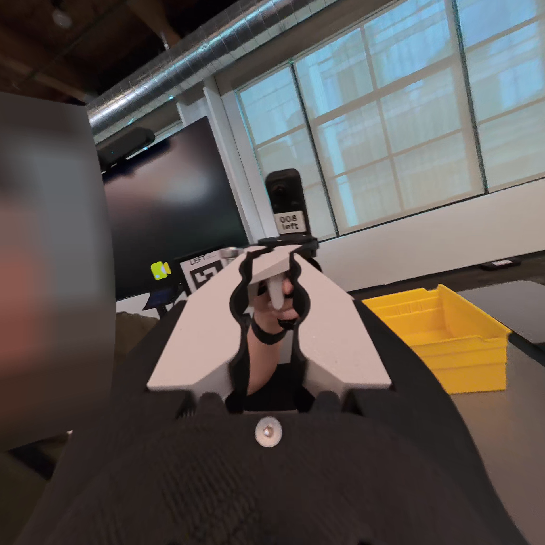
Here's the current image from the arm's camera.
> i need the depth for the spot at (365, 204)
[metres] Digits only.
2.73
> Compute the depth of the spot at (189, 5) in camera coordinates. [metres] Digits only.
2.27
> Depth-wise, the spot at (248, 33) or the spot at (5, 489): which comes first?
spot at (5, 489)
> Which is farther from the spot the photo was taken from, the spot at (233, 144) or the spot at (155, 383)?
spot at (233, 144)
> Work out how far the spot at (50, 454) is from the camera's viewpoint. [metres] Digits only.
0.28
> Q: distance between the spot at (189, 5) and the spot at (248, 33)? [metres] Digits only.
0.93
